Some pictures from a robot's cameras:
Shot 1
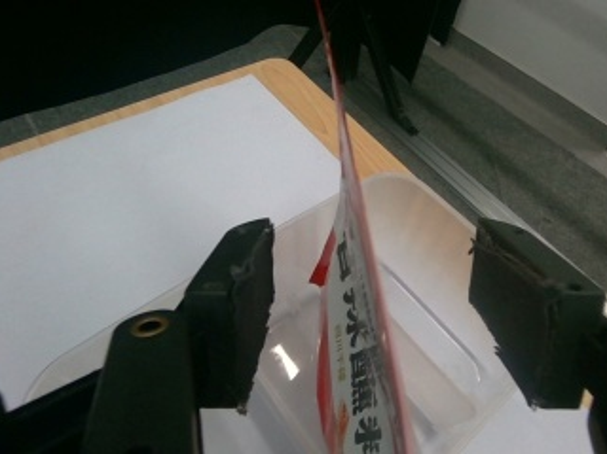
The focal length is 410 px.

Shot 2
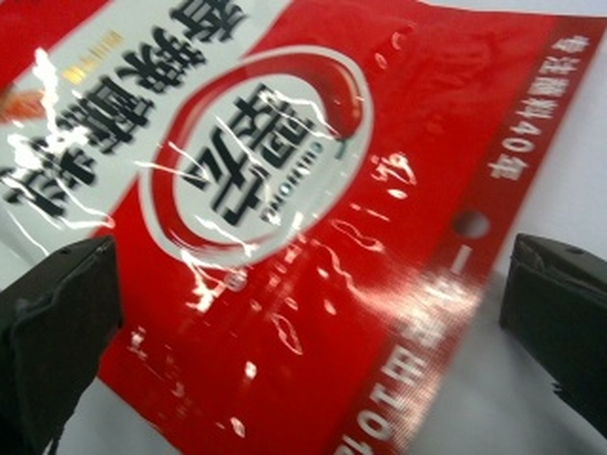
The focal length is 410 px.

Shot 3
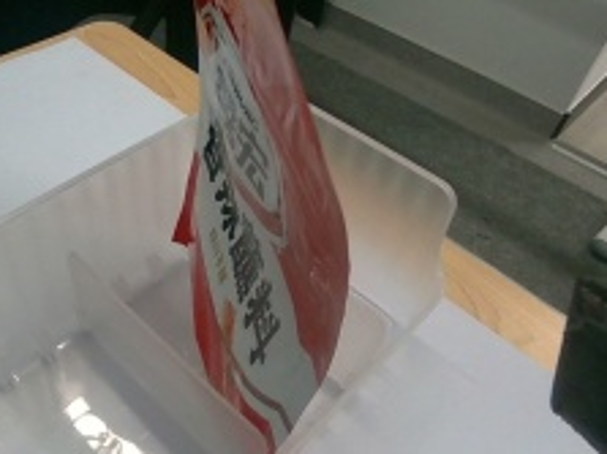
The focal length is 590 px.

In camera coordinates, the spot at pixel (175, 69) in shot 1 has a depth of 1425 millimetres.
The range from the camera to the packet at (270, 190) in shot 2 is 119 millimetres.
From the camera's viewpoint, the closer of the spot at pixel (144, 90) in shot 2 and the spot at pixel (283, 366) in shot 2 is the spot at pixel (283, 366) in shot 2.
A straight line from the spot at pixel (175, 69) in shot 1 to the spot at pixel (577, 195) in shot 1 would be 1371 millimetres long.
